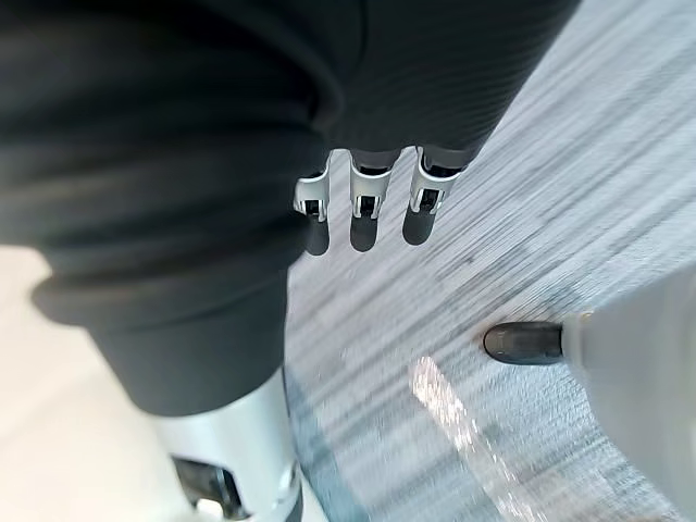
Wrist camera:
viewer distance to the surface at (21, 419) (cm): 35.2
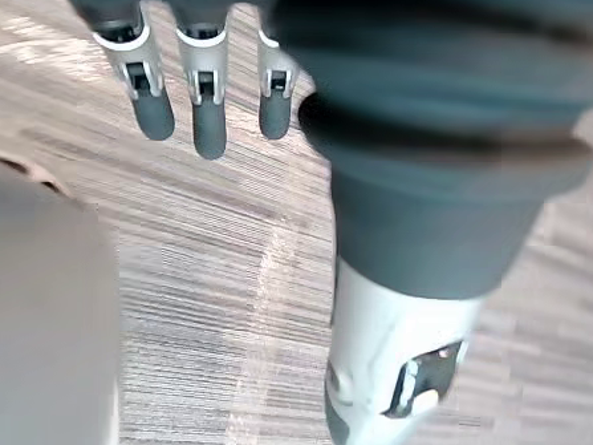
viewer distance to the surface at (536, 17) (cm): 5.1
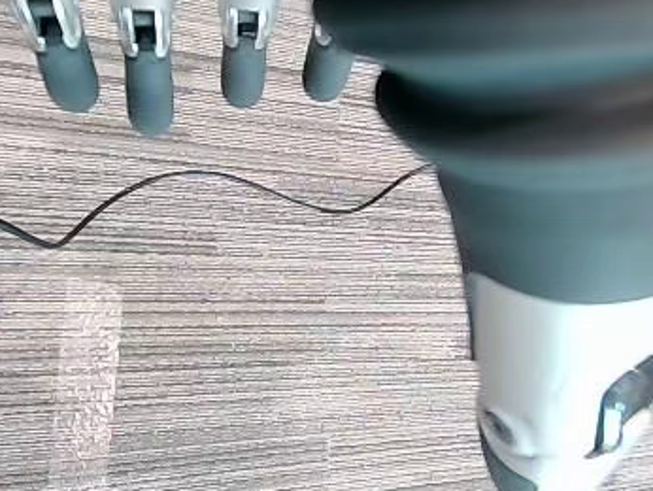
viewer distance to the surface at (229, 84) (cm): 17.6
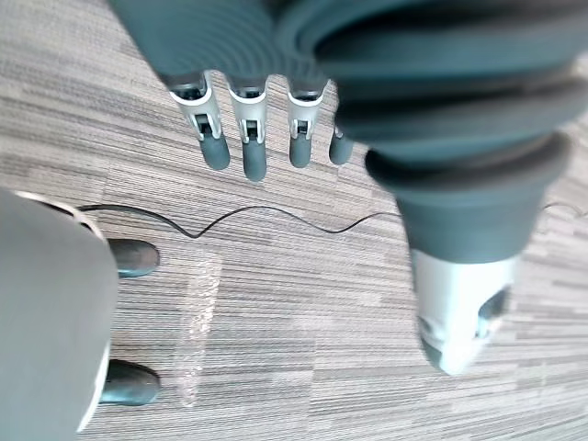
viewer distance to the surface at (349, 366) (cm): 71.3
